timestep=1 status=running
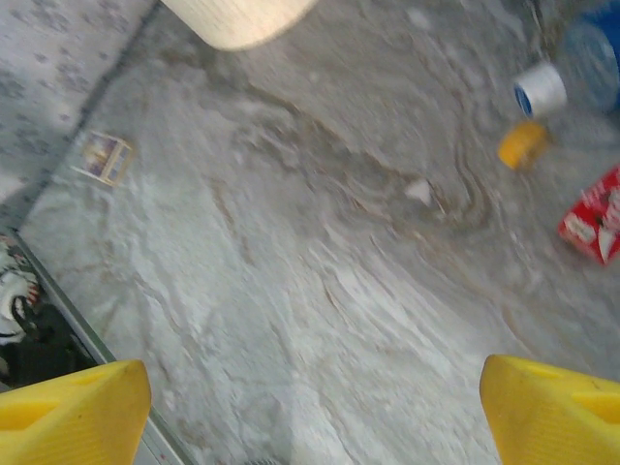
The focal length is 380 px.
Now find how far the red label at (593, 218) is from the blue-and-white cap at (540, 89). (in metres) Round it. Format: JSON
{"answer_m": 0.10}
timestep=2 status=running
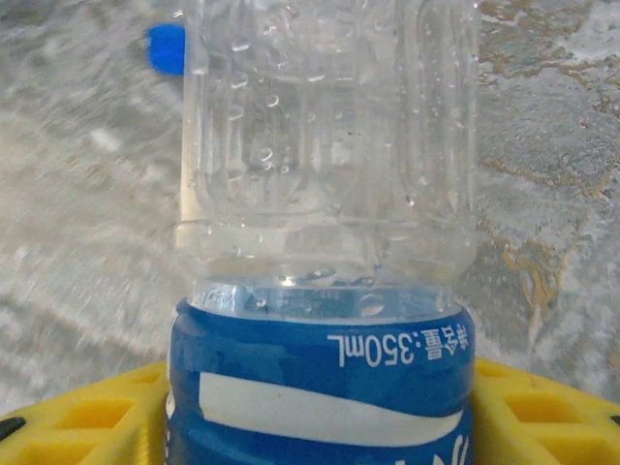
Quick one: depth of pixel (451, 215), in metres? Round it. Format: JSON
{"answer_m": 0.19}
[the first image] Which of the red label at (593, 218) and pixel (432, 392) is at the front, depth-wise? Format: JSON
{"answer": "red label at (593, 218)"}
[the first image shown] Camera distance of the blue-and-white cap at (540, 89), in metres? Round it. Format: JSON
{"answer_m": 0.24}
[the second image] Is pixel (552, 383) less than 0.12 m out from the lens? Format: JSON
{"answer": true}
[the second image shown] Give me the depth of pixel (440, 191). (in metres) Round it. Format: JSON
{"answer_m": 0.20}
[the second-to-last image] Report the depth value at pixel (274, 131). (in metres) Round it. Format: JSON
{"answer_m": 0.40}
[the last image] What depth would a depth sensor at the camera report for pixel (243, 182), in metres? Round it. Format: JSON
{"answer_m": 0.24}
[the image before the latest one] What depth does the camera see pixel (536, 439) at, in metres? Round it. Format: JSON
{"answer_m": 0.07}
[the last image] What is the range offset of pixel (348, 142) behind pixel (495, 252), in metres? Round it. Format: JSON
{"answer_m": 0.04}
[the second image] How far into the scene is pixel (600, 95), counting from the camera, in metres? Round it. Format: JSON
{"answer_m": 0.17}
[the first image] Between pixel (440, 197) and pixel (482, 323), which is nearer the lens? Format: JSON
{"answer": "pixel (482, 323)"}
